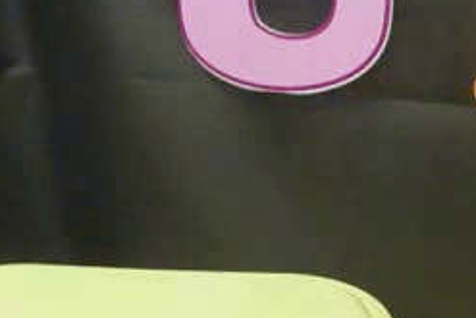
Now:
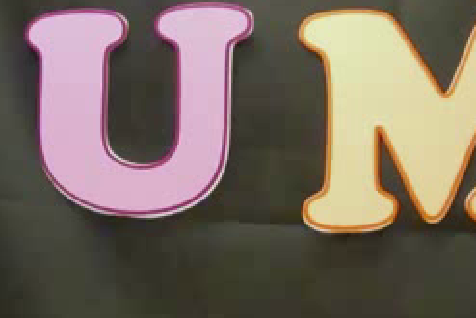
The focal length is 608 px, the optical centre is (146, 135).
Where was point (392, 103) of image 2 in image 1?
out of view
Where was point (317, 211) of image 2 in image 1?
out of view
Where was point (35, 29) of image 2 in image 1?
out of view
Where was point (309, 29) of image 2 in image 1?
out of view
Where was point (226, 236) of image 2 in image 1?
[388, 118]
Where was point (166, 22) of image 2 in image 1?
out of view
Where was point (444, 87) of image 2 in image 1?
out of view
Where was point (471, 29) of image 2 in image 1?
out of view
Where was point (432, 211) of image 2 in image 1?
out of view
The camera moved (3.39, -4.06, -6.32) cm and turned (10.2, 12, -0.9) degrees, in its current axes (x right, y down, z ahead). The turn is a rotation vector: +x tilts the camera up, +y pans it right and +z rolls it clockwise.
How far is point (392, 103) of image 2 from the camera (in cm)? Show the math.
Same point in image 1: out of view, so can't triangulate
Estimated depth ≈ 67.2 cm
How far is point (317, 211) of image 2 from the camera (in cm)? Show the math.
Same point in image 1: out of view, so can't triangulate
Estimated depth ≈ 68.4 cm
